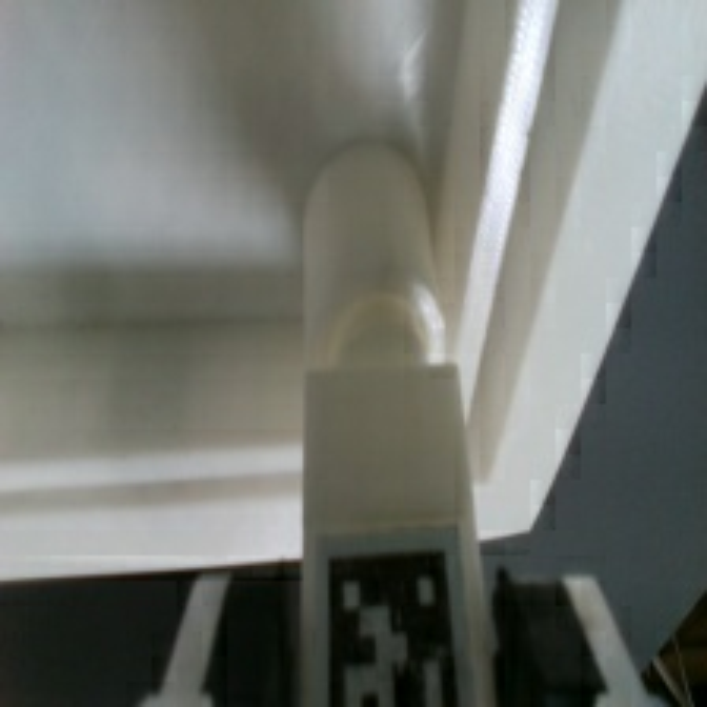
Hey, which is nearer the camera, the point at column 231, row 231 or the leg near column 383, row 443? the leg near column 383, row 443
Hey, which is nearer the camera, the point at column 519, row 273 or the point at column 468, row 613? the point at column 468, row 613
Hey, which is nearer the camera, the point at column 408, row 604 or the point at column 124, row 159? the point at column 408, row 604
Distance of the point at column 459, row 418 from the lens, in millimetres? around 82 millimetres
